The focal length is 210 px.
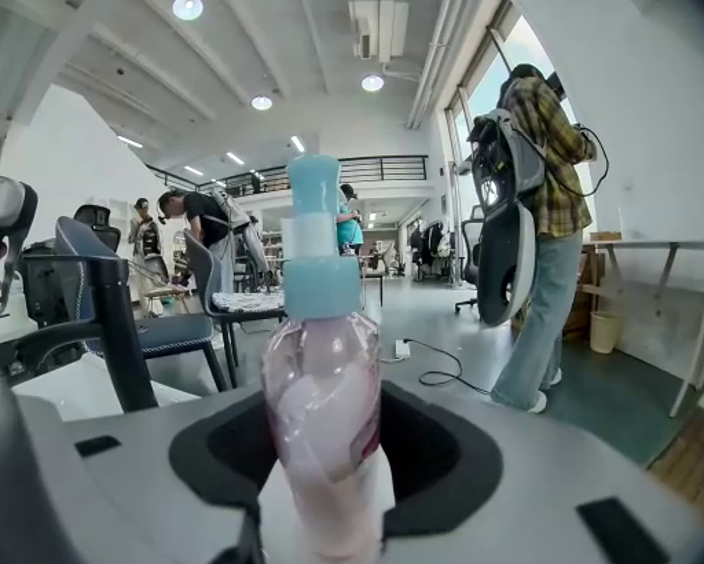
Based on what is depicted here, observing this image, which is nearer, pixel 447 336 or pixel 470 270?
pixel 447 336

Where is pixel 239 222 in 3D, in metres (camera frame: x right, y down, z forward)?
(-0.891, -0.484, 1.482)

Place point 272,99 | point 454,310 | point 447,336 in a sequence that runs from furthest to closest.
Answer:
point 272,99 > point 454,310 > point 447,336

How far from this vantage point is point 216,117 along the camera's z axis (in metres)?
4.524

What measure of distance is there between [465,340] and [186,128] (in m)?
8.496

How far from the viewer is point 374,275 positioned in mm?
2602

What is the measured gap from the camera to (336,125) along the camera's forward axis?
514.0 cm

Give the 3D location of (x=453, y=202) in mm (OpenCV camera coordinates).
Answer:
(1895, -1462, 3560)

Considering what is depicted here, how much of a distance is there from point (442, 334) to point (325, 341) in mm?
1734

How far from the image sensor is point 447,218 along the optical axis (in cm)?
428.5

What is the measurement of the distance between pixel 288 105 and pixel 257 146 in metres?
1.570

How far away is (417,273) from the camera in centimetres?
521.6

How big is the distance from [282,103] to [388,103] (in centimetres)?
308.3

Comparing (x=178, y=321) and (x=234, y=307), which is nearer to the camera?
(x=178, y=321)

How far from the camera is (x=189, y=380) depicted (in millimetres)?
1056

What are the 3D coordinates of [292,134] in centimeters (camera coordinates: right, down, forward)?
(-173.5, -450.1, 532.1)

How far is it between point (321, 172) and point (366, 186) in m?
5.852

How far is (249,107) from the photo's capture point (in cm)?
464.5

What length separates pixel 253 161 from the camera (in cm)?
561.7

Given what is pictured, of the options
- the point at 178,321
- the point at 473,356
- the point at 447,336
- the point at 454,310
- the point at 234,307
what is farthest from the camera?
the point at 454,310

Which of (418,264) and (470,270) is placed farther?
(418,264)

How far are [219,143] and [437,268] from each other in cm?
741.4

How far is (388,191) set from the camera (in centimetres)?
530.3
